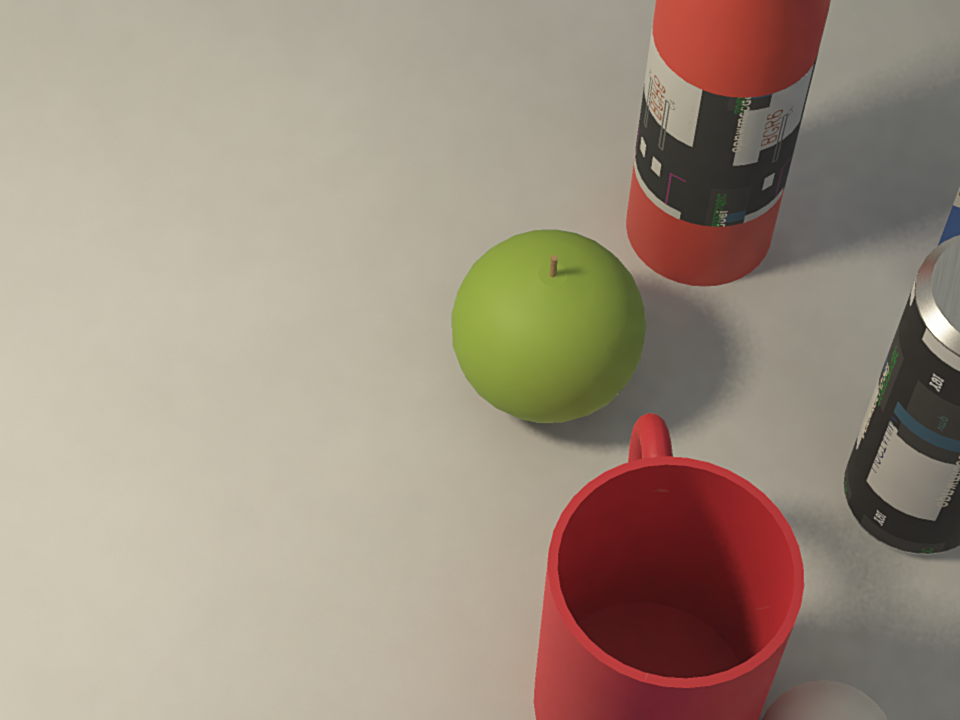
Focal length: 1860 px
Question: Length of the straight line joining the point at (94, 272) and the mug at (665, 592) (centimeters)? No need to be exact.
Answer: 26 cm

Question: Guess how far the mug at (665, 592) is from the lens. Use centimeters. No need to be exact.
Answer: 66 cm

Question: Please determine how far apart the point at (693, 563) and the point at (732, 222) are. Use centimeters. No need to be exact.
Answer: 15 cm

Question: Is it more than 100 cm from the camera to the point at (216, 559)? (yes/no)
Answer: no

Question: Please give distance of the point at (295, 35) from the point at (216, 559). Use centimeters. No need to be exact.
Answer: 26 cm

